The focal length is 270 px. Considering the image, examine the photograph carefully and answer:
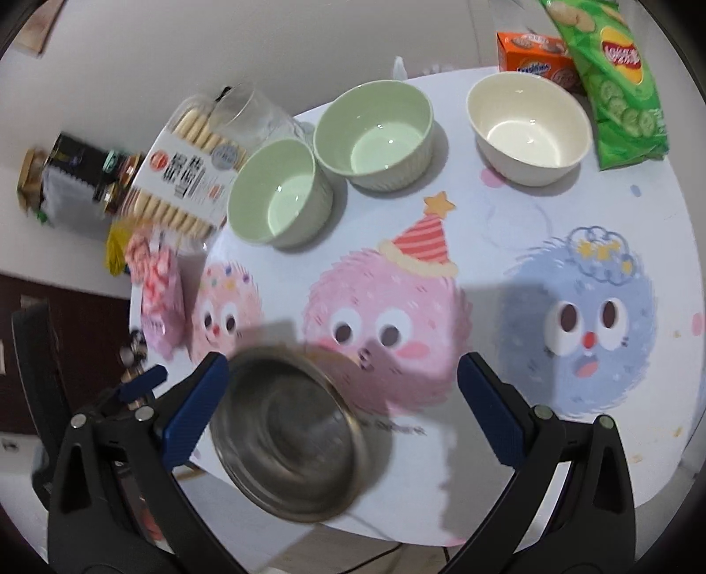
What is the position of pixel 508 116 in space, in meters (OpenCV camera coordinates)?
(0.171, -0.165, 0.202)

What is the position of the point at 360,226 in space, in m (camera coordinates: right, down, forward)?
(0.019, -0.050, 0.268)

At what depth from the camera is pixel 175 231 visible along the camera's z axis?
345 mm

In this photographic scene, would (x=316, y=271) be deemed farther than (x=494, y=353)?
Yes

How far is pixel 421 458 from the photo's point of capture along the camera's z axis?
19.8 centimetres

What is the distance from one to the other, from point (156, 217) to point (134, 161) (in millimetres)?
141

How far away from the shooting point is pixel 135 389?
0.174 metres

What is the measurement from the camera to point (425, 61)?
692 millimetres

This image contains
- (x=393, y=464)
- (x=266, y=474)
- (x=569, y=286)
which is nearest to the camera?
(x=569, y=286)

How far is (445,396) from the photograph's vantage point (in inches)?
7.99

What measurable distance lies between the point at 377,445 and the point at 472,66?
1.111 meters

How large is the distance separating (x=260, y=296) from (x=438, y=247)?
20.6cm

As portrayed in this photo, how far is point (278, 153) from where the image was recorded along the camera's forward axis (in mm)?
277

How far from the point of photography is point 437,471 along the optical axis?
0.188 m

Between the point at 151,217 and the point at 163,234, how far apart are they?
0.187 m

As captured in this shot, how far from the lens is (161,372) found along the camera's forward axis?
0.684 ft

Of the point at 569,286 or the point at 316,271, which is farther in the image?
the point at 316,271

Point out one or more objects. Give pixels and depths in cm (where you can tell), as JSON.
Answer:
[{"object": "tabletop", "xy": [508, 230], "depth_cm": 20.3}, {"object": "green crisp packet", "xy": [618, 80]}, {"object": "cream bowl", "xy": [530, 128], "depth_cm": 19.8}]
